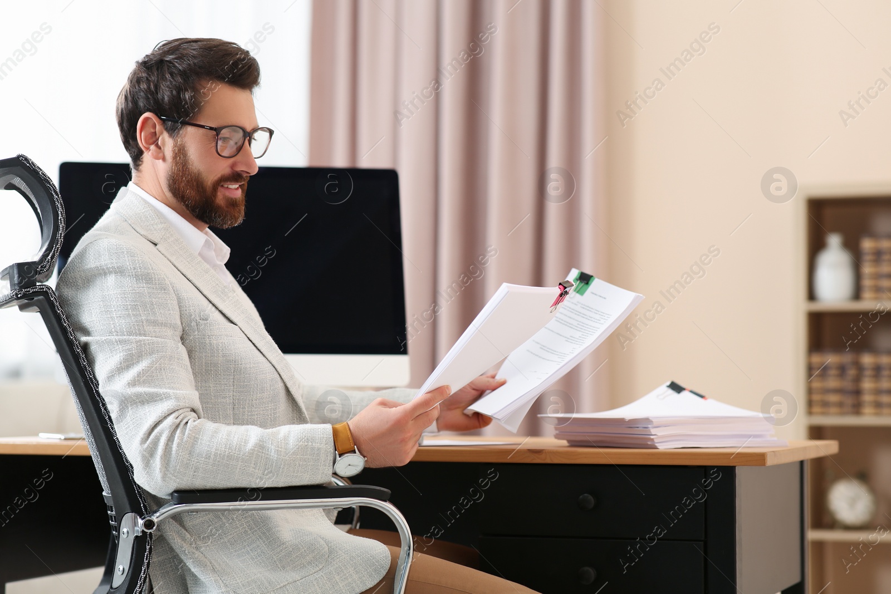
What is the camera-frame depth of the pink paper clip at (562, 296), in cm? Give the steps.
Edge pixels: (571, 281), (550, 312)
Physical size parallel to the image plane ≈ 5.2 cm
Size in the image = sqrt((571 - 550)^2 + (312 - 281)^2) = 37 px
Focal length ≈ 2000 px
Distance from the camera = focal length * physical size / size in the image = 2000 * 5.2 / 37 = 281.1 cm
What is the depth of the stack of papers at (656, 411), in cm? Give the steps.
Edge pixels: (554, 430), (770, 423)
Physical size parallel to the image plane ≈ 31.7 cm
Size in the image = sqrt((770 - 554)^2 + (430 - 423)^2) = 216 px
Distance from the camera = focal length * physical size / size in the image = 2000 * 31.7 / 216 = 293.5 cm
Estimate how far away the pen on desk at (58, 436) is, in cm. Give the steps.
Edge pixels: (38, 435), (84, 436)
Physical size parallel to the image plane ≈ 7.2 cm
Size in the image = sqrt((84 - 38)^2 + (436 - 435)^2) = 46 px
Distance from the camera = focal length * physical size / size in the image = 2000 * 7.2 / 46 = 313.0 cm
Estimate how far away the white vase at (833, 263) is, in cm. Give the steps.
Edge pixels: (834, 232), (833, 302)
Physical size parallel to the image plane ≈ 13.9 cm
Size in the image = sqrt((834 - 833)^2 + (302 - 232)^2) = 70 px
Distance from the camera = focal length * physical size / size in the image = 2000 * 13.9 / 70 = 397.1 cm
